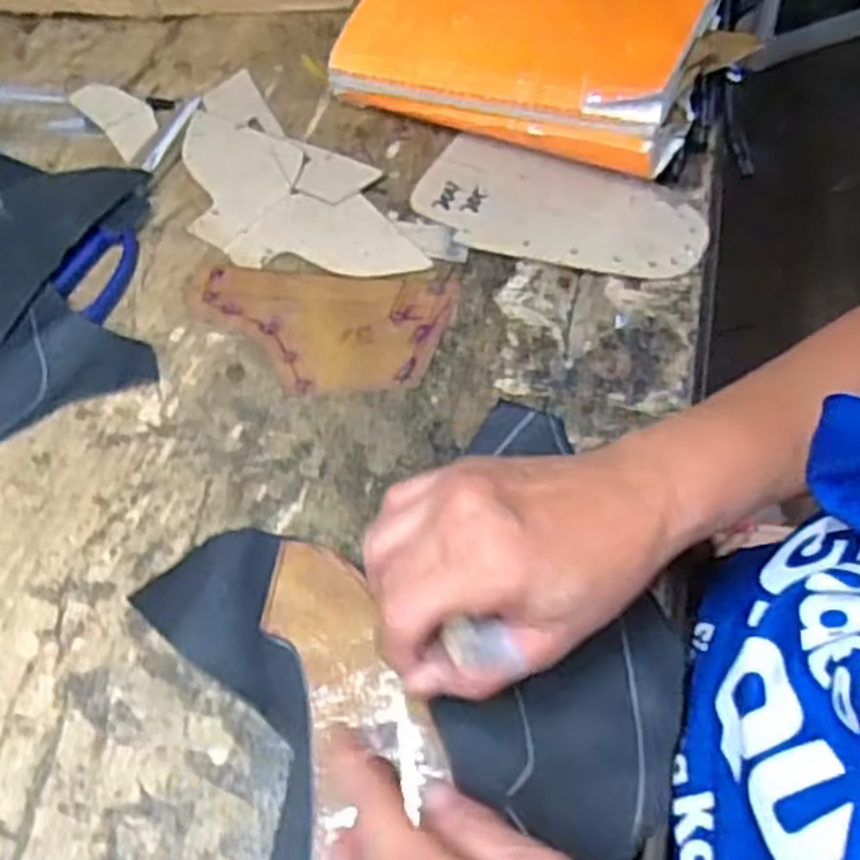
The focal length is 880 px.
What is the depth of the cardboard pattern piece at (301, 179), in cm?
51.1
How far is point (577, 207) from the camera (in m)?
0.485
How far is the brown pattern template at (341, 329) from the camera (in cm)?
45.8
